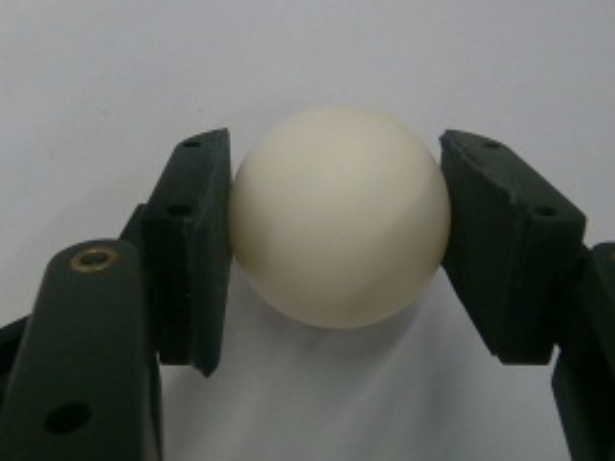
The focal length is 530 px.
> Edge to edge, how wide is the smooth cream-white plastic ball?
Somewhere near 1.4 inches.
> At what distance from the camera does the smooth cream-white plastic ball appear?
Approximately 3.0 inches.
